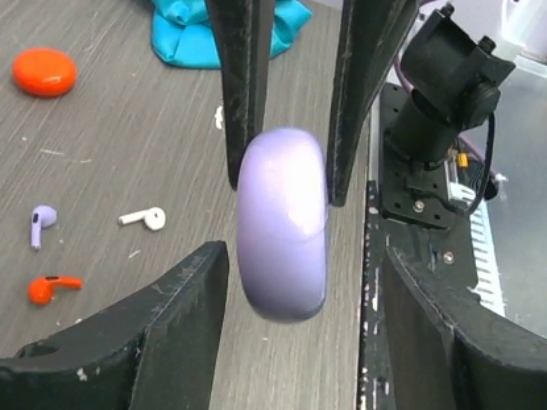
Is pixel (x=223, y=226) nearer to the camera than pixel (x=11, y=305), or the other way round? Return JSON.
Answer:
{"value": "pixel (x=11, y=305)"}
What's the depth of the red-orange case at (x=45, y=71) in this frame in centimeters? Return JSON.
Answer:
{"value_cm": 44.6}
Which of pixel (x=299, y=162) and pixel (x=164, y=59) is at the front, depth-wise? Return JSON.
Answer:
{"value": "pixel (x=299, y=162)"}
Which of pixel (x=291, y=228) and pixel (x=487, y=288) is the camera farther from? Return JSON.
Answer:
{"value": "pixel (x=487, y=288)"}
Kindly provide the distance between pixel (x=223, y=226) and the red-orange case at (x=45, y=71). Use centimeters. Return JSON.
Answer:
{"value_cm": 20.2}
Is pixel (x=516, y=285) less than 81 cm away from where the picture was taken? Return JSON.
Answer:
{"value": true}
